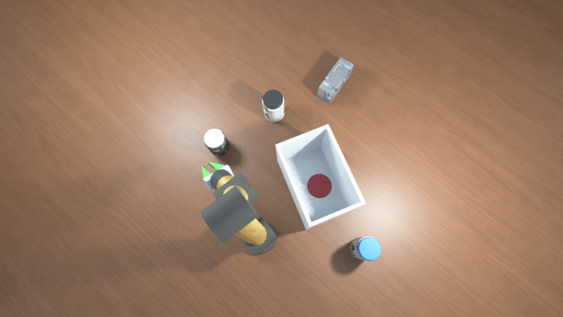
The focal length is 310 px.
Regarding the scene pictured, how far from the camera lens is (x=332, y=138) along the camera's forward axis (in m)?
1.090

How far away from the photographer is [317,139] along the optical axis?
1.189m

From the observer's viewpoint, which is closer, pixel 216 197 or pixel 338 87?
pixel 216 197

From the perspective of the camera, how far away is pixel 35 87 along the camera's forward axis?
141.9cm

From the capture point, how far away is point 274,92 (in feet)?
4.039

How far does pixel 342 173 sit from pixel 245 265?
505mm

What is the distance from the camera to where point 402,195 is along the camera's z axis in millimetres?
1252

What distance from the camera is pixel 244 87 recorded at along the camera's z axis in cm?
139.4

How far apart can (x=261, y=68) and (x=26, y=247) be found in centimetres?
119.6

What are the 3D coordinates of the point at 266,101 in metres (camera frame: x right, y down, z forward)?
(-0.057, -0.221, 1.222)

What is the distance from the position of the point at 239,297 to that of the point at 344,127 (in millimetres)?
789

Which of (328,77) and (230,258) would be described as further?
(328,77)

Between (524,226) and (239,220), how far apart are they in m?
1.157

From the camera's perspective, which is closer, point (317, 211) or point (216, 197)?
point (216, 197)

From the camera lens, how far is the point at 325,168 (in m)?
1.286

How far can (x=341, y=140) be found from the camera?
4.326 feet

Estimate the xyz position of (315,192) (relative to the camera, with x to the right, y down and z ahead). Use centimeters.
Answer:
(13.7, 13.7, 125.6)

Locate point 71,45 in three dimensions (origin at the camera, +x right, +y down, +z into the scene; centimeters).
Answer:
(-98.4, -52.8, 147.2)

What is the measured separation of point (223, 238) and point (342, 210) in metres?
0.464

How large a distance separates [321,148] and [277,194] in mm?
262

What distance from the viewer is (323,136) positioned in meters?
1.179
